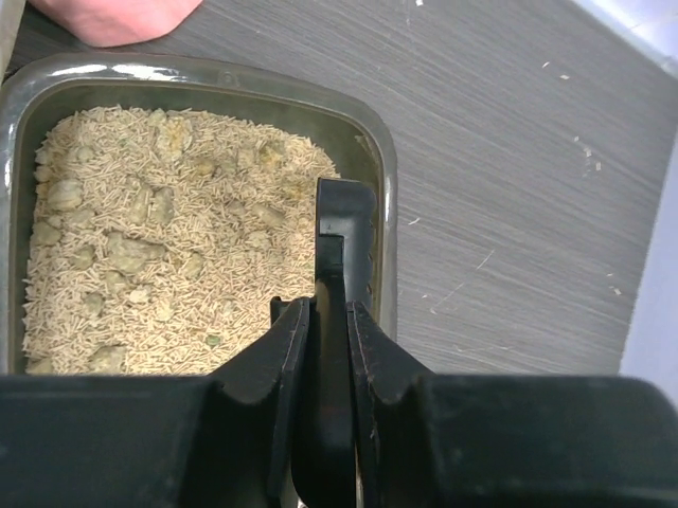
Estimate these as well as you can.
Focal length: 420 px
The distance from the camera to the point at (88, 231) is 27.2 centimeters.
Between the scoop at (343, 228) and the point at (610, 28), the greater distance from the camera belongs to the point at (610, 28).
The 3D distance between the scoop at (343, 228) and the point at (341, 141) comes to 16.7 centimeters.
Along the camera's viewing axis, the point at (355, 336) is 10.5 centimeters out.
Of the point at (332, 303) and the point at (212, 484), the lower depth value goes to the point at (212, 484).
